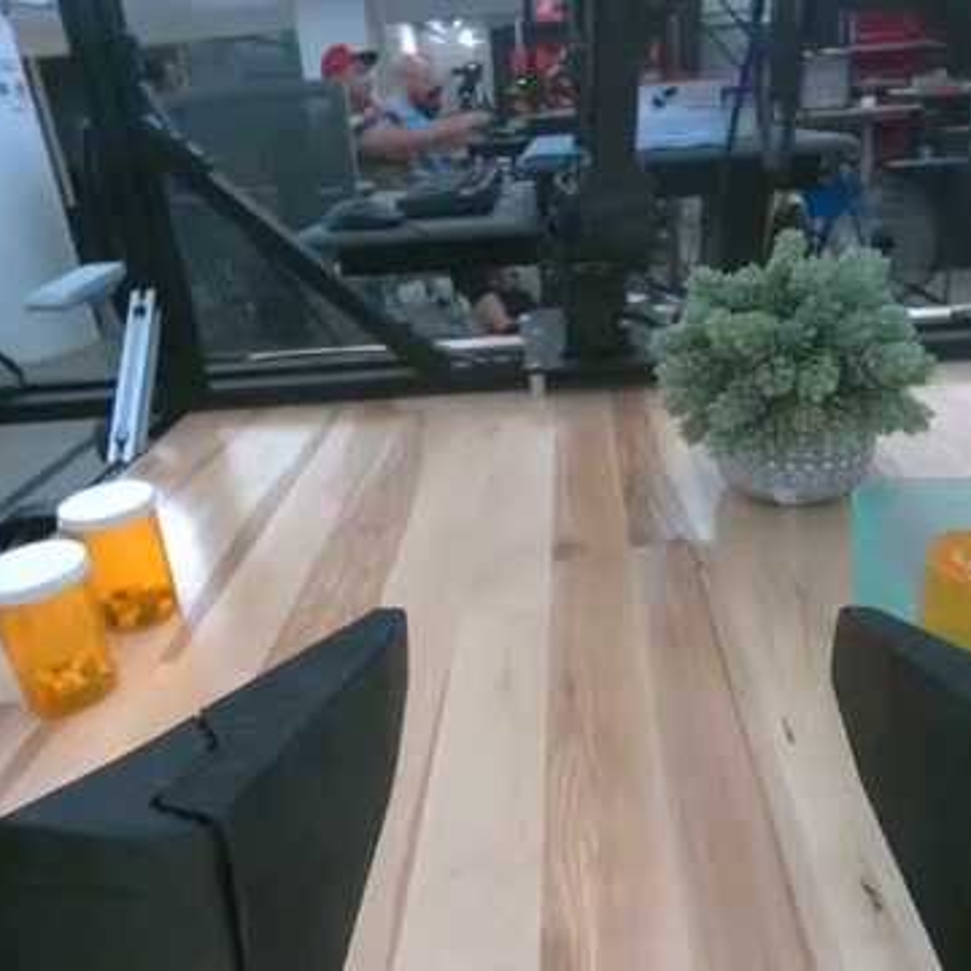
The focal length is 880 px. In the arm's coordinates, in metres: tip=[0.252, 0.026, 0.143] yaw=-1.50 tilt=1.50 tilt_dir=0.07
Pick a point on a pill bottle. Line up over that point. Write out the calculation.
Pill bottle: pixel (31, 581)
Spot straight below the gripper: below the image
Offset right in the image ≈ -0.220 m
Offset up in the image ≈ 0.216 m
Image right, in the arm's axes = (cos(yaw), sin(yaw)) = (cos(-1.50), sin(-1.50)) = (0.071, -0.997)
Image up, in the arm's axes = (-sin(yaw), cos(yaw)) = (0.997, 0.071)
Move = offset right · image right + offset up · image up = -0.220 · (0.071, -0.997) + 0.216 · (0.997, 0.071) = (0.200, 0.235) m
Goal = tip + move = (0.252, 0.026) + (0.200, 0.235) = (0.452, 0.261) m
Length of the move = √(0.200² + 0.235²) = 0.309 m
Lined up before the move (within 0.02 m)? 0.309 ≥ 0.02, so no
